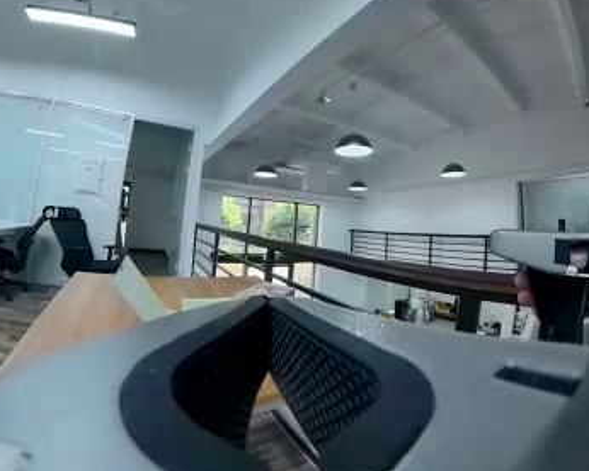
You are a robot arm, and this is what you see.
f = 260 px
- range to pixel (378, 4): 85 centimetres
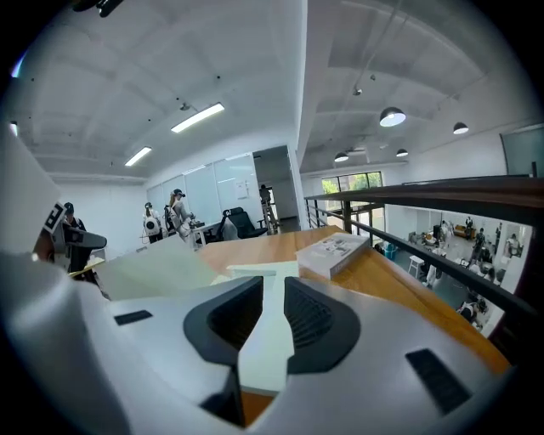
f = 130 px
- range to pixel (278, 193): 563 centimetres
